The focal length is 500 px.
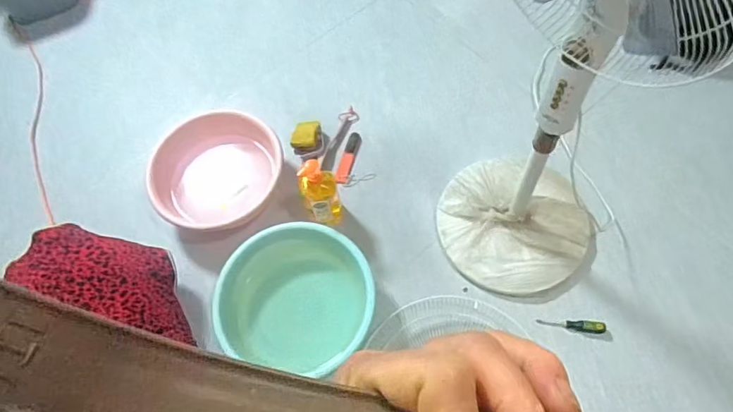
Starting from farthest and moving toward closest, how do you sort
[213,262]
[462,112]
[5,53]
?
1. [5,53]
2. [462,112]
3. [213,262]

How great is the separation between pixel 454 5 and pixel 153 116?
1096 mm

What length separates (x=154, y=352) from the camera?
155 mm

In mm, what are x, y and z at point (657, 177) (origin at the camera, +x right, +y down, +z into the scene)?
(842, -82, 1451)

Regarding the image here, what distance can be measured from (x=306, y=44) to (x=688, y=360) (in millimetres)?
1466

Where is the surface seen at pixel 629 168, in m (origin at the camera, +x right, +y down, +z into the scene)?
(0.754, -0.108, 1.442)

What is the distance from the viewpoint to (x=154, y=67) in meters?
1.755

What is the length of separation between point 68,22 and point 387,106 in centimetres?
124.8

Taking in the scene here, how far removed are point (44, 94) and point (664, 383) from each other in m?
2.041

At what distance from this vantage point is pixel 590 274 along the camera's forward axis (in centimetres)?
131.9

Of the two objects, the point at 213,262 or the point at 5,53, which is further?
the point at 5,53

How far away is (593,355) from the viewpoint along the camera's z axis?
1243 millimetres

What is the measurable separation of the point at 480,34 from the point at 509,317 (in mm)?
1009

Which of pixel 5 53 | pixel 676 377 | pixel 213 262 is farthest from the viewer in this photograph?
pixel 5 53

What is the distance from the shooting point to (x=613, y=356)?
124.1 cm

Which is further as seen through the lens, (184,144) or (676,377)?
(184,144)

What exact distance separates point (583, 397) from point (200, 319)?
1004 millimetres

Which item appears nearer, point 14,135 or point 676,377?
point 676,377

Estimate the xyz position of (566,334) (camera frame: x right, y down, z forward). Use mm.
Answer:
(499, 319, 1255)

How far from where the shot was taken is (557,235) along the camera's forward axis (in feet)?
4.267

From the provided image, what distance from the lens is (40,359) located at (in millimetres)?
137

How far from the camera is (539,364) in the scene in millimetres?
173

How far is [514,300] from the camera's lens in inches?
50.94
